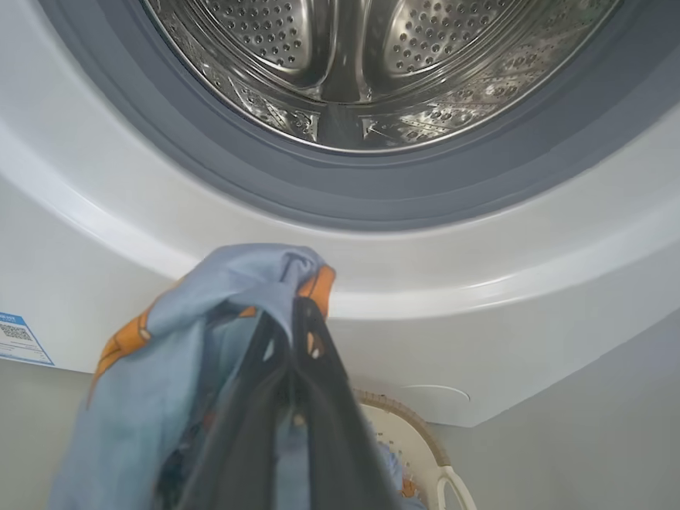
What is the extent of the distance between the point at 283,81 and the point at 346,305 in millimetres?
276

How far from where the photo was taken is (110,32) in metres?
0.15

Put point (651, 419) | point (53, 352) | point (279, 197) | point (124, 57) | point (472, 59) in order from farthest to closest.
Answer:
point (651, 419) → point (472, 59) → point (53, 352) → point (279, 197) → point (124, 57)

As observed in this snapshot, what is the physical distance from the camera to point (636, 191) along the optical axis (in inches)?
9.64

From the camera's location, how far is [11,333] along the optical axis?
31.2 cm

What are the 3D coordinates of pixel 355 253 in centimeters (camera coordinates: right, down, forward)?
(1.0, -0.1, 27.9)

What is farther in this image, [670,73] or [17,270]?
[17,270]

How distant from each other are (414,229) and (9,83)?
241mm

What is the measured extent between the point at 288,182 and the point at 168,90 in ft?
0.27

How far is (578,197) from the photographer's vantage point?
249mm

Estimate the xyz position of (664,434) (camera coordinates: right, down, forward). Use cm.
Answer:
(48.6, 27.0, 61.3)

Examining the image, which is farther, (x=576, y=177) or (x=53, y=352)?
(x=53, y=352)

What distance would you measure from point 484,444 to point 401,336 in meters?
0.27

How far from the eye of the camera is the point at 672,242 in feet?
0.86

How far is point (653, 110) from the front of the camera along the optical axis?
203 mm

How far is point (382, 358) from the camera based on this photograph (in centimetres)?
36.8

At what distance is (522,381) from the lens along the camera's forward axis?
420 mm

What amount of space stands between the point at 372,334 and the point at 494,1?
0.38 meters

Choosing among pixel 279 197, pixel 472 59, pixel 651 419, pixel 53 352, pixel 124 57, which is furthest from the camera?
pixel 651 419

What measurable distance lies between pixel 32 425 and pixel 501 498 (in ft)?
1.69

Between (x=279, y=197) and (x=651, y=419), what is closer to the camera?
(x=279, y=197)

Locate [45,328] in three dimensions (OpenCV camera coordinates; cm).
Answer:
(-25.4, 6.5, 30.7)

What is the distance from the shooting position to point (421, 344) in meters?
0.35
